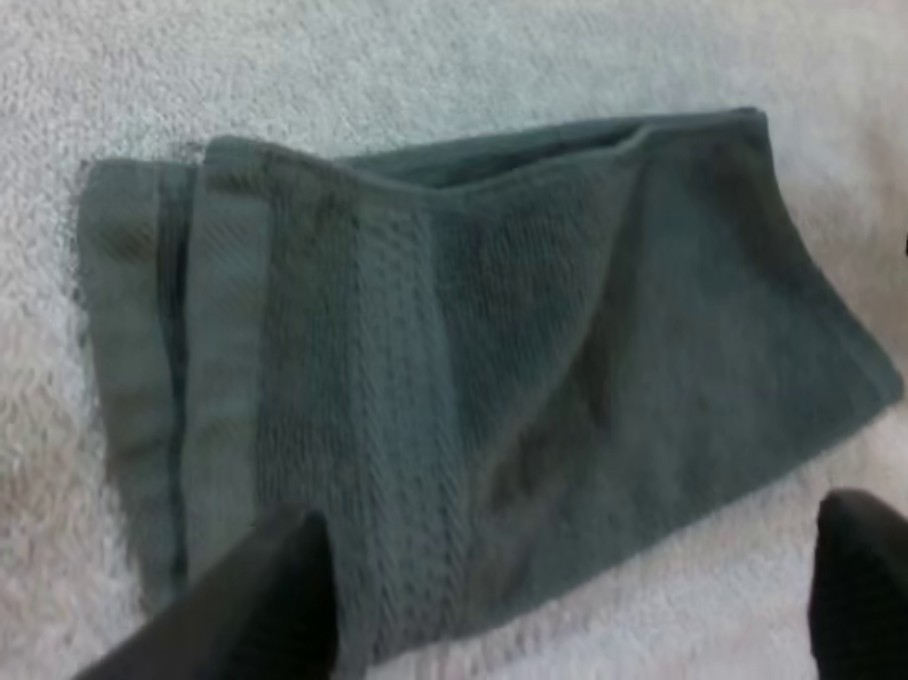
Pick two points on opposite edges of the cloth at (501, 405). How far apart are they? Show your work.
True size ≈ 13.7 cm
Opposite edges: (450, 144), (541, 602)
Size in pixels = √((541 - 450)² + (602 - 144)²) = 467 px
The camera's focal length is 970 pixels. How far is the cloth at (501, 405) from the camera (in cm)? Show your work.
Distance = focal length × true size / size in pixels = 970 × 13.7 / 467 = 28.5 cm
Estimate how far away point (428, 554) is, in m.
0.256
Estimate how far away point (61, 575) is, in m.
0.206
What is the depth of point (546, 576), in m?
0.286
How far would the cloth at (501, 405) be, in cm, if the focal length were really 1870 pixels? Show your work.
Distance = focal length × true size / size in pixels = 1870 × 13.7 / 467 = 54.9 cm
